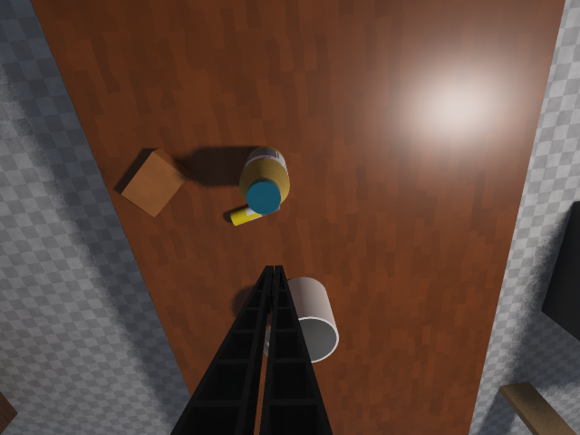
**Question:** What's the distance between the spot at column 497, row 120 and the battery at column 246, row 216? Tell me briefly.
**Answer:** 35 centimeters or so.

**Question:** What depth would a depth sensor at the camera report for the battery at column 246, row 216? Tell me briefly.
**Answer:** 37 centimeters from the camera.

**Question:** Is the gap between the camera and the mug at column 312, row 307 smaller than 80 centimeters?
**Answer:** Yes

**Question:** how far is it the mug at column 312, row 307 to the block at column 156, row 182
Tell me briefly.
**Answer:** Around 25 centimeters, point to point.

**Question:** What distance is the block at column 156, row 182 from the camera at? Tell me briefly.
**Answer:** Depth: 34 centimeters.

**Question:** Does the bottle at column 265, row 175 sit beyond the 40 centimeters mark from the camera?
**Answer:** No

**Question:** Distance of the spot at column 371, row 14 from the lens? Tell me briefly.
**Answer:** Close to 30 centimeters.

